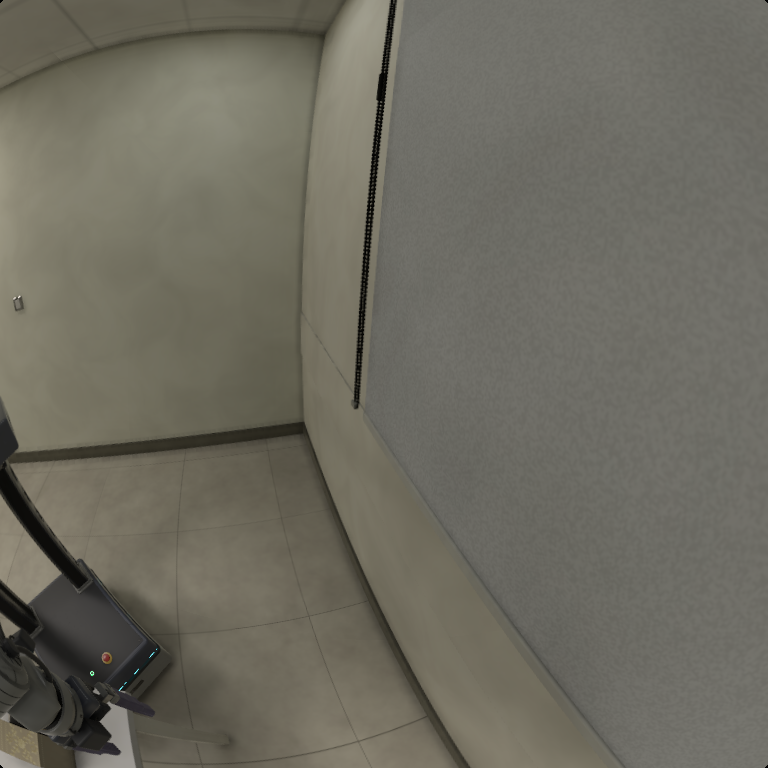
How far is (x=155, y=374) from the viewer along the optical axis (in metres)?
1.684

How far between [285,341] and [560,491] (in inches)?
74.99

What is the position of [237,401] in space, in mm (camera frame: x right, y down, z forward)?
(-967, 116, 2003)

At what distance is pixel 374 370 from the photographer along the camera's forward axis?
2.137ft

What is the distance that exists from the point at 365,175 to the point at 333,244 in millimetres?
382

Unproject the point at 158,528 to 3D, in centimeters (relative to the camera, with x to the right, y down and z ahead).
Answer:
(-123.3, 79.0, 136.2)

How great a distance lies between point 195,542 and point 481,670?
4.864ft

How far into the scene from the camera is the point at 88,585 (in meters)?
0.742

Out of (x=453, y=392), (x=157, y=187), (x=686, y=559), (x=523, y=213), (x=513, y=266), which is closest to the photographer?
(x=686, y=559)

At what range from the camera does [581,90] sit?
155mm

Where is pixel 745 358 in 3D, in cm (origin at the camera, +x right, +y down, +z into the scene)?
(21.1, -1.5, 10.5)

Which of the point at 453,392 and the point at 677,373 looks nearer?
the point at 677,373

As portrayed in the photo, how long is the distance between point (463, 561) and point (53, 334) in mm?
2372

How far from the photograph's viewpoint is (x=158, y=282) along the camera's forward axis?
1.467m

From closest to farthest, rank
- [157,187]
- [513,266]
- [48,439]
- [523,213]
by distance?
1. [523,213]
2. [513,266]
3. [157,187]
4. [48,439]

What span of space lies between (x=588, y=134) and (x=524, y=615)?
488 millimetres

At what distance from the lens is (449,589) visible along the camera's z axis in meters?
0.601

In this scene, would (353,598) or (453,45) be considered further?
(353,598)

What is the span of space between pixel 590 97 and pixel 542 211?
119mm

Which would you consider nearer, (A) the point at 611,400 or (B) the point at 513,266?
(A) the point at 611,400

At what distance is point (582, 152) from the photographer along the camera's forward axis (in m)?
0.181

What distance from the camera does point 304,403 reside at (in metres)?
2.168

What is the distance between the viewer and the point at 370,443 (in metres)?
0.964
